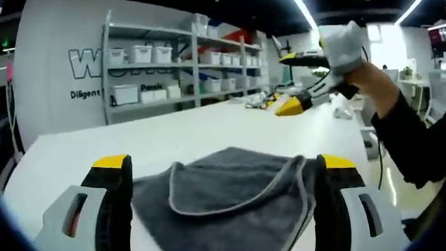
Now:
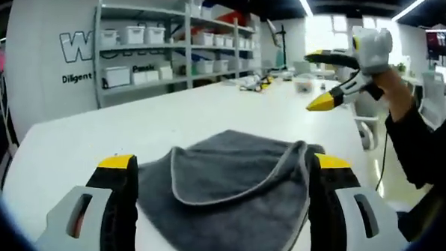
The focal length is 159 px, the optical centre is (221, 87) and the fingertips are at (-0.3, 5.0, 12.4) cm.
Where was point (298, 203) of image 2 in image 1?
[293, 217]
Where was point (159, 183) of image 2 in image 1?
[158, 194]
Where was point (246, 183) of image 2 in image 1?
[241, 197]
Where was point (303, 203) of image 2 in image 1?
[298, 217]
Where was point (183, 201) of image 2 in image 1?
[179, 211]
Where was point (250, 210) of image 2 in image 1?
[243, 224]
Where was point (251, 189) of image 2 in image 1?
[246, 203]
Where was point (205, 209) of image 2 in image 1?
[199, 220]
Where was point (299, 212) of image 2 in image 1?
[293, 226]
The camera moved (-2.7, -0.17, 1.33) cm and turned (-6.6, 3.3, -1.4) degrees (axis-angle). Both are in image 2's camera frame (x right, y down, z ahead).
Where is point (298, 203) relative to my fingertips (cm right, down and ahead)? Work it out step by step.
In image 1: (293, 217)
Lens distortion: too large to triangulate
Estimated depth: about 18.9 cm
Right of the camera: about 13.0 cm
Down from the camera: about 19.4 cm
Offset = (right, down, depth) - fingertips = (13.0, 19.4, 18.9) - (-0.3, 5.0, 12.4) = (13.3, 14.4, 6.5) cm
Between the fingers? no
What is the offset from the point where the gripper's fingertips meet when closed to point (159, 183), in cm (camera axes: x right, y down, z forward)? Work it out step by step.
In image 1: (158, 194)
Lens distortion: too large to triangulate
Estimated depth: about 25.0 cm
Right of the camera: about -11.9 cm
Down from the camera: about 18.6 cm
Offset = (right, down, depth) - fingertips = (-11.9, 18.6, 25.0) - (-0.3, 5.0, 12.4) = (-11.6, 13.6, 12.6) cm
Between the fingers? no
